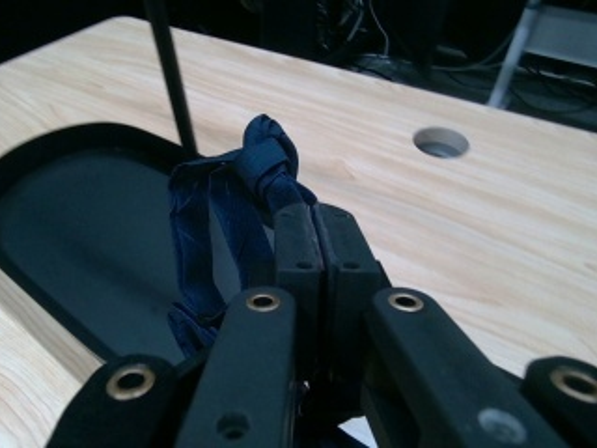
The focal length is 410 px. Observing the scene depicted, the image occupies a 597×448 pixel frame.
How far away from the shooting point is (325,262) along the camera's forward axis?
85 millimetres

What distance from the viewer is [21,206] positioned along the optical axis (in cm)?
32.3

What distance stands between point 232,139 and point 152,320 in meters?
0.199

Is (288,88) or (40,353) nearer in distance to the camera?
(40,353)

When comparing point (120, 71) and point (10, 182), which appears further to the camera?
point (120, 71)

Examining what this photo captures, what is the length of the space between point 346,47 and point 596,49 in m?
0.859

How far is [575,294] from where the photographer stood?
0.866ft

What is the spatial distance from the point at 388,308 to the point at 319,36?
174.0 centimetres

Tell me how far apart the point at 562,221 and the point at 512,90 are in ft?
5.263

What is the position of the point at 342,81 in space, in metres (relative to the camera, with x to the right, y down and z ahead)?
(0.049, -0.161, 0.461)

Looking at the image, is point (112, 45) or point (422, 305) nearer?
point (422, 305)

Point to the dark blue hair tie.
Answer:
(232, 200)

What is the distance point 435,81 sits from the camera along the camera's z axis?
1.744m

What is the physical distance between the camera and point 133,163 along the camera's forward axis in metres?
0.358

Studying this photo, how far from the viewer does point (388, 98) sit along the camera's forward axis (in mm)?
433

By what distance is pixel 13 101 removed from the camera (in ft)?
1.469

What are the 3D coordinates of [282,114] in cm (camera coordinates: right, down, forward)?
(-1.7, -11.1, 41.4)

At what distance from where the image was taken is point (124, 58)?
51.8cm
